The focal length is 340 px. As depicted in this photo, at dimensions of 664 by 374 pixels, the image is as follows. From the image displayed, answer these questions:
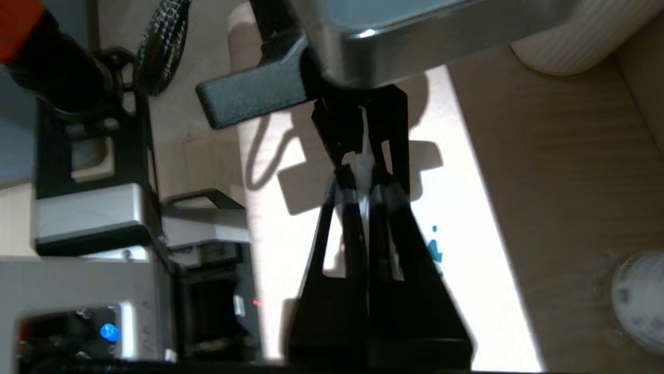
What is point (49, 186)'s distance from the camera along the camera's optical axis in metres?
0.448

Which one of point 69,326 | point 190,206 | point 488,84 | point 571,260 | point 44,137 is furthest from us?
point 190,206

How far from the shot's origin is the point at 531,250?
266 mm

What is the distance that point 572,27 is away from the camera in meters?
0.251

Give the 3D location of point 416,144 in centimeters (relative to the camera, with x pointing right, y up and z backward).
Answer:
(7.2, 3.6, -29.6)

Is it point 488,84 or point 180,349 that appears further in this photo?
point 180,349

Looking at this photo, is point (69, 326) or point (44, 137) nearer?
point (69, 326)

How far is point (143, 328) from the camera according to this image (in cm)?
38.9

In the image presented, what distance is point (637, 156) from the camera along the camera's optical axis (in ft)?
0.925

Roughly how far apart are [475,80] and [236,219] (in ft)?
2.162

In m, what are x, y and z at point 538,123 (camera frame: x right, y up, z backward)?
(0.181, 0.054, -0.295)

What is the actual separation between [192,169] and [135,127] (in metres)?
0.708

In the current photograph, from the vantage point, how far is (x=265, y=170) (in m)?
0.301

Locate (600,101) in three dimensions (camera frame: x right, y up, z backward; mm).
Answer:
(239, 74, -297)

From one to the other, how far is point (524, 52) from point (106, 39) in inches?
62.17

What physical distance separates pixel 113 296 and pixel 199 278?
0.506 metres

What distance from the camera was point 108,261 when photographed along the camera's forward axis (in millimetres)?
351

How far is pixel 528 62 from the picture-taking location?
0.303 meters

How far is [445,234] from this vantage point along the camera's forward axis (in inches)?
10.76

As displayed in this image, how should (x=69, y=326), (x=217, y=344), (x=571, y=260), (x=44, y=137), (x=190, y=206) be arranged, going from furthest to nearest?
(x=190, y=206)
(x=217, y=344)
(x=44, y=137)
(x=69, y=326)
(x=571, y=260)

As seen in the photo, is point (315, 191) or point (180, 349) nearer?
point (315, 191)

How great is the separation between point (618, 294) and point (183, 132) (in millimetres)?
1250

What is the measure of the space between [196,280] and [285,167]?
65.9 cm
